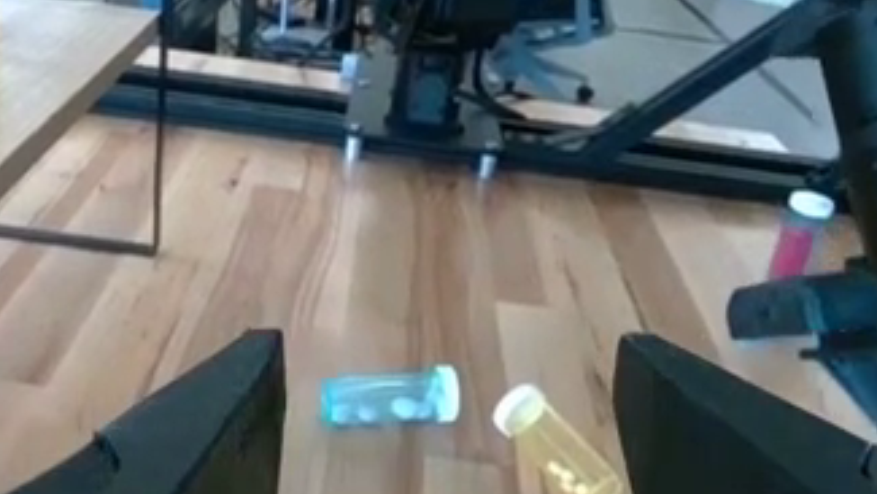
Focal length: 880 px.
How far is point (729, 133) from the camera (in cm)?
82.5
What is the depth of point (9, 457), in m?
0.364
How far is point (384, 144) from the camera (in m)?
0.690
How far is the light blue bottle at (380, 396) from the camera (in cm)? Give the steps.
Physical size ≈ 6.4 cm
Edge pixels: (321, 399), (456, 393)
Apparent size = √((456 − 321)² + (399 − 393)²) = 135 px
Depth = focal length × physical size ÷ apparent size = 880 × 6.4 ÷ 135 = 41.7 cm
